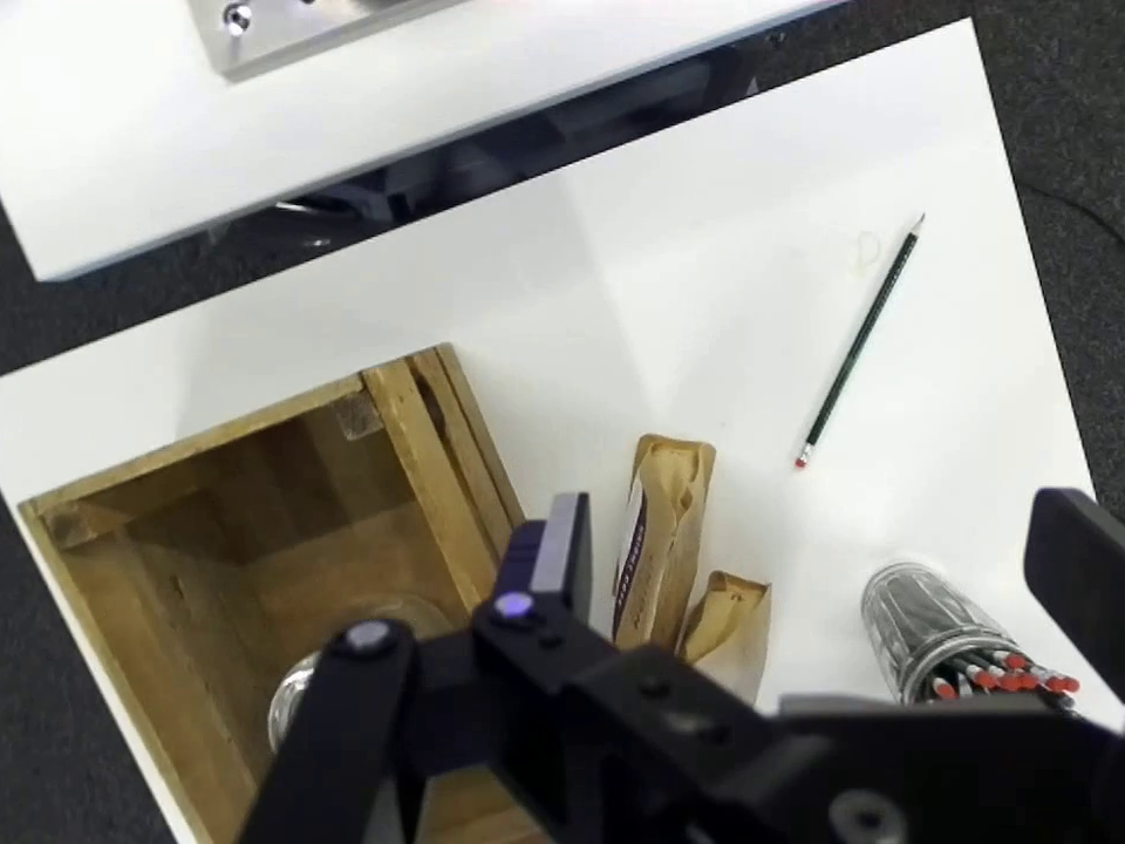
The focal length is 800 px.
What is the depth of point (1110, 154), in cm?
122.0
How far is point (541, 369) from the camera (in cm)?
56.0
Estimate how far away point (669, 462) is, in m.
0.516
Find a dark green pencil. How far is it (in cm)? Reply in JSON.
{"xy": [912, 238], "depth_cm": 53.3}
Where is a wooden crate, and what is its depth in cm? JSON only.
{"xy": [328, 511], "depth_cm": 58.3}
